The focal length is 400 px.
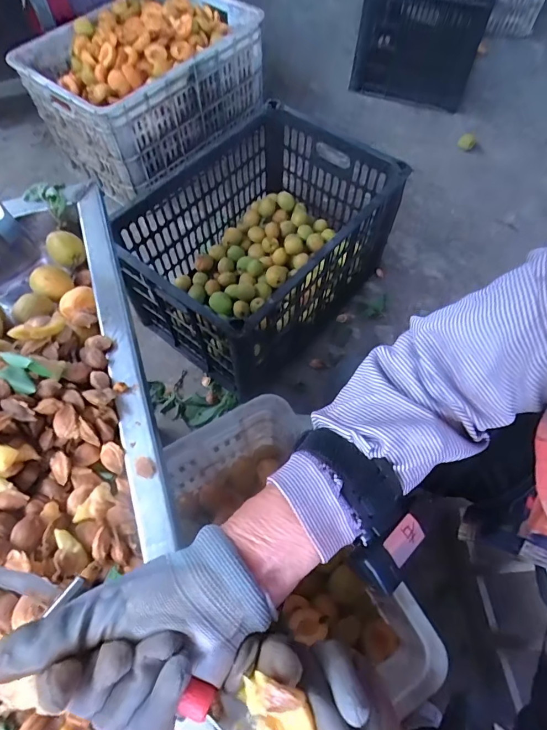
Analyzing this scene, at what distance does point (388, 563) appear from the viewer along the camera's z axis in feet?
0.855

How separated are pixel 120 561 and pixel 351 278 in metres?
0.826

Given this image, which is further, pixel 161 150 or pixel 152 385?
pixel 161 150

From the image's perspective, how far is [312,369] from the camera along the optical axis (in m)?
0.878

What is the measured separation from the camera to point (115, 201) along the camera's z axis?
1.151 meters

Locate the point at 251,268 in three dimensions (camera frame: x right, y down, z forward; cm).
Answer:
(-5.1, -22.4, 94.1)

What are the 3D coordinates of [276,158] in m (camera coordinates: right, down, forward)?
(0.007, -0.507, 0.997)

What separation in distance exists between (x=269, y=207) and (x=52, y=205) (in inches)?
25.39

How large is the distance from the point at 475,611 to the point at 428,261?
0.801m

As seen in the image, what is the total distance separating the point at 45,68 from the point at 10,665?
128.3cm

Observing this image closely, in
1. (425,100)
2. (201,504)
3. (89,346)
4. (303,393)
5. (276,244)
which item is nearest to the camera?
(89,346)

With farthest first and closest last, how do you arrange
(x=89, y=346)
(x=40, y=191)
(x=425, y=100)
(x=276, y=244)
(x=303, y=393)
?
1. (x=425, y=100)
2. (x=276, y=244)
3. (x=303, y=393)
4. (x=40, y=191)
5. (x=89, y=346)

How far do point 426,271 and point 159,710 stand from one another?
105.3cm

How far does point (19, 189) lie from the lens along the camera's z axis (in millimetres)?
1274

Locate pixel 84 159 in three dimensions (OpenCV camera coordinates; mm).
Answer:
(-504, -548, 1081)

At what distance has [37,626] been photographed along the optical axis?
209 millimetres

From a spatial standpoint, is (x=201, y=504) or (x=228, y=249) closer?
(x=201, y=504)

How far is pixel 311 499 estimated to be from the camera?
242mm

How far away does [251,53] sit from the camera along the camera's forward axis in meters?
1.103

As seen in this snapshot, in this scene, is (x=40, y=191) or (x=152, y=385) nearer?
(x=40, y=191)

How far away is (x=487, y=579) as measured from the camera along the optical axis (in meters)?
0.669

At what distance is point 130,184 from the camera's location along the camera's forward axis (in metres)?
1.035

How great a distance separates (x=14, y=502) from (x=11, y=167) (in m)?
1.388
